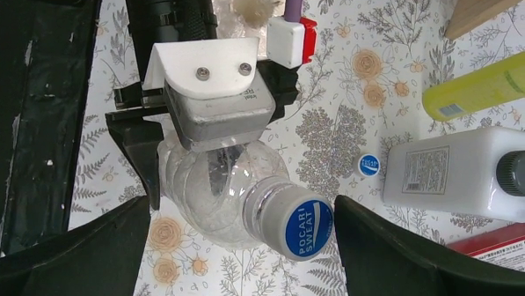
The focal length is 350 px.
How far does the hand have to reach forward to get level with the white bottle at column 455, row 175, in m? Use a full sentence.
Moving straight along its axis, the tool tip reaches the level of the white bottle at column 455, row 175 after 0.106 m.
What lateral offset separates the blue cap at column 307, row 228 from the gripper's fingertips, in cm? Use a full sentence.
Centering the tool tip on the blue cap at column 307, row 228 calls for a sideways translation of 2.7 cm to the right.
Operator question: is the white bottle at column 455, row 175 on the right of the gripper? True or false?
True.
